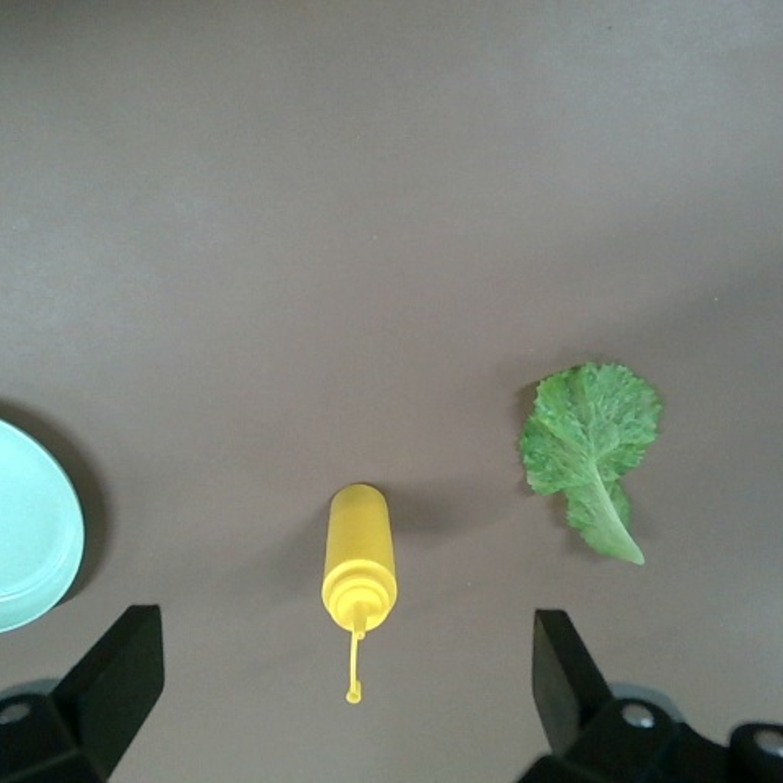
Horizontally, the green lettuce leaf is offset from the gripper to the right.
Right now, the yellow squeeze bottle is 23.1 cm from the gripper tips.
